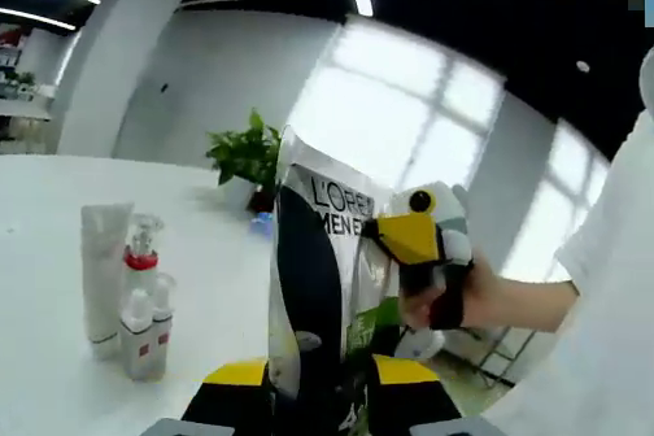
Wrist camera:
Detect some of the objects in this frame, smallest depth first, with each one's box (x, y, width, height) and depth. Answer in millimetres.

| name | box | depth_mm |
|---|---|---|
| white squeeze tube | [80, 204, 54, 155] | 189 |
| small white bottle | [118, 288, 38, 92] | 217 |
| small white bottle | [145, 272, 30, 108] | 247 |
| green potted plant | [206, 109, 74, 103] | 908 |

